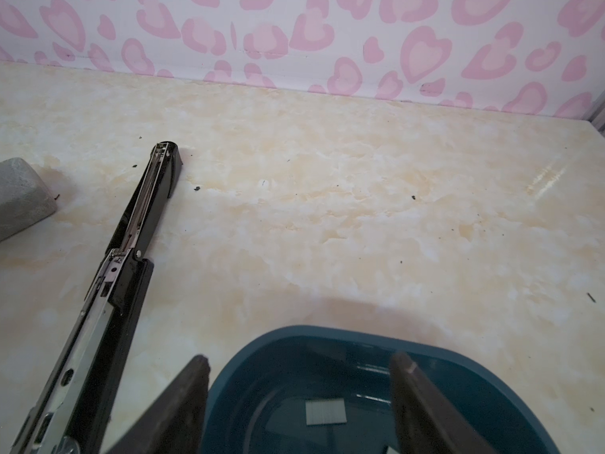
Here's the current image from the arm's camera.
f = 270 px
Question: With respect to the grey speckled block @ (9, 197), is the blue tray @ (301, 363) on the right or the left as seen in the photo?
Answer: Right.

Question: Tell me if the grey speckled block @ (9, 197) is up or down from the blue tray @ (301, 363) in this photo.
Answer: Up.

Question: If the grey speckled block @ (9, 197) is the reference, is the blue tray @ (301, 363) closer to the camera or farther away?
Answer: Closer.

